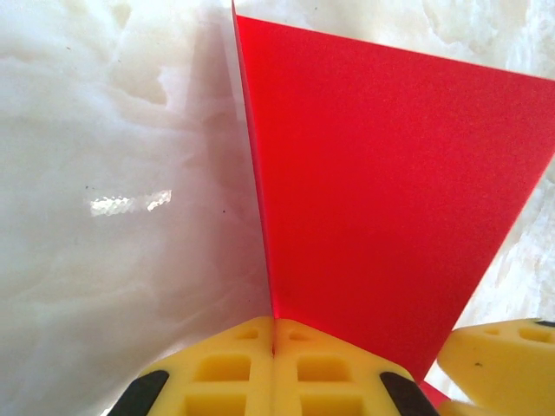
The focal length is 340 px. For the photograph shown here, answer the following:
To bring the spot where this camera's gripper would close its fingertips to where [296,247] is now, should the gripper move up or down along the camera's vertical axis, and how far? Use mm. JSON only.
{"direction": "up", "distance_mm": 22}

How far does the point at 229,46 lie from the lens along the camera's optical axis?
0.333ft

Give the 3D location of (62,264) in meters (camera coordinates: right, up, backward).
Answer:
(-0.050, -0.013, -0.080)

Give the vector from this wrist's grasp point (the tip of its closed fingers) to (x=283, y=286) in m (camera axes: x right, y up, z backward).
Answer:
(0.003, 0.008, -0.023)

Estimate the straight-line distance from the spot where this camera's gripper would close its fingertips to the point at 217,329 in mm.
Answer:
21

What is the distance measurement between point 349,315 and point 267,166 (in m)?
0.058

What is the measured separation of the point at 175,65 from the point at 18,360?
81 mm

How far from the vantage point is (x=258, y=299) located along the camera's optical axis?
0.114m

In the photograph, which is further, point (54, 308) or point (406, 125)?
point (406, 125)

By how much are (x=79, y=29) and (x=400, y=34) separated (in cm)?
12.8

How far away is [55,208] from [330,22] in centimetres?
11.0

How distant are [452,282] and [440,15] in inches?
5.21

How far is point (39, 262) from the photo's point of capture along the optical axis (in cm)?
7.7

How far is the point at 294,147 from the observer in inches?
4.42

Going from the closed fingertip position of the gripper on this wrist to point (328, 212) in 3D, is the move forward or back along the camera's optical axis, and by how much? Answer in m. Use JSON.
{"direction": "forward", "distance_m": 0.021}

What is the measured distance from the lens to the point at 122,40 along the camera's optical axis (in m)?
0.084

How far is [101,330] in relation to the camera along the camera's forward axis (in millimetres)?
86

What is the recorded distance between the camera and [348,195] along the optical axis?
0.115 meters

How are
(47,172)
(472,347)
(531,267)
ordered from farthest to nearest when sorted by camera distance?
(531,267)
(472,347)
(47,172)

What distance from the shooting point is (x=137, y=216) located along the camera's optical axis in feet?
0.294

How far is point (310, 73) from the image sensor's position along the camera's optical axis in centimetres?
11.0

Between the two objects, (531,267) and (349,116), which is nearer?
(349,116)

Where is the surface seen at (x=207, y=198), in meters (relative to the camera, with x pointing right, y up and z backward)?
(-0.019, 0.004, -0.101)

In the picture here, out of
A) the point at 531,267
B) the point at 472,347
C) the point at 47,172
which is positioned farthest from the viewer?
the point at 531,267

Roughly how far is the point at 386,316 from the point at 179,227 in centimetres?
7.6

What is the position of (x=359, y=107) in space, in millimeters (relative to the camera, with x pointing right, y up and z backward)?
(29, 34, -112)

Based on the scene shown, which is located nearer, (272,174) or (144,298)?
(144,298)
